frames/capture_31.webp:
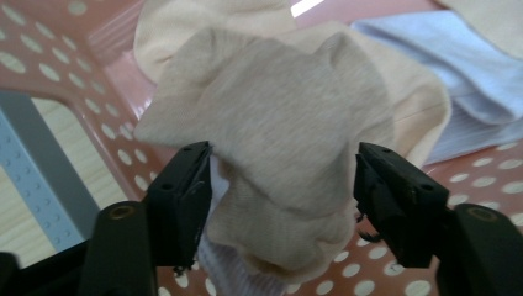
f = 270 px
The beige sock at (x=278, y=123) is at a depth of 0.098 meters.
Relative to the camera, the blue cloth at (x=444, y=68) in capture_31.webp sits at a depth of 0.134 meters.
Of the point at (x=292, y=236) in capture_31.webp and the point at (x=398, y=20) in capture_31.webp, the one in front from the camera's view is the point at (x=292, y=236) in capture_31.webp.
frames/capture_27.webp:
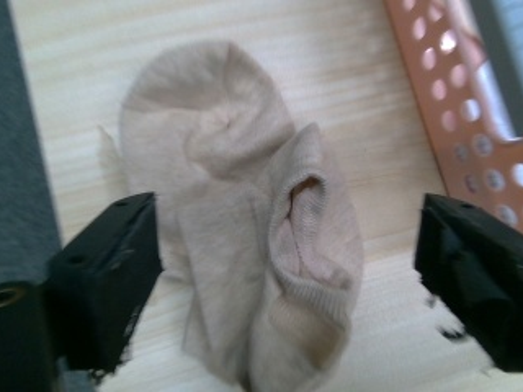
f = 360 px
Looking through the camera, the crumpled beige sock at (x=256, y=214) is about 0.172 meters away.
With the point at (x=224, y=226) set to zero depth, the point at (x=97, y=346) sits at -0.107 meters.
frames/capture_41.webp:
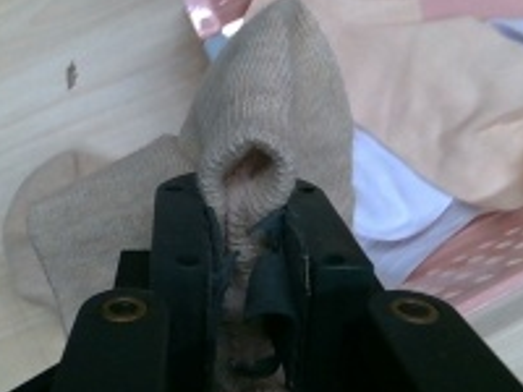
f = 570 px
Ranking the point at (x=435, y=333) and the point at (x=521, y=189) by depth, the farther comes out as the point at (x=521, y=189).
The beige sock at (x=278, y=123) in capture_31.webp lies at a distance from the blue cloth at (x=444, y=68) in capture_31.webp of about 0.099 meters.
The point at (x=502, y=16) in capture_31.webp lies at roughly 0.155 meters from the camera.
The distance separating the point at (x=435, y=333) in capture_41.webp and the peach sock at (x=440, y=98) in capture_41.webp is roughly 0.256 meters.
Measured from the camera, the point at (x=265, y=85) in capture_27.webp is 0.181 meters away.
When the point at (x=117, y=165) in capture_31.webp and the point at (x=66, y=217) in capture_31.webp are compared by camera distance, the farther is the point at (x=117, y=165) in capture_31.webp.
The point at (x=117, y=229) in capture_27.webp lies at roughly 0.076 meters from the camera.
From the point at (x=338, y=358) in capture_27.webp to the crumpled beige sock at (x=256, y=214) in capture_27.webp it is 0.080 meters.
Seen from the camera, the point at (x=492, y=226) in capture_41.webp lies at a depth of 0.312 meters.
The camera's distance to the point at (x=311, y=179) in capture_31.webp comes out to 0.098 meters.
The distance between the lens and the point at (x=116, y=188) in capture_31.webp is 0.170 meters.
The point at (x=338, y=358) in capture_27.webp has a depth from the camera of 0.170 meters.
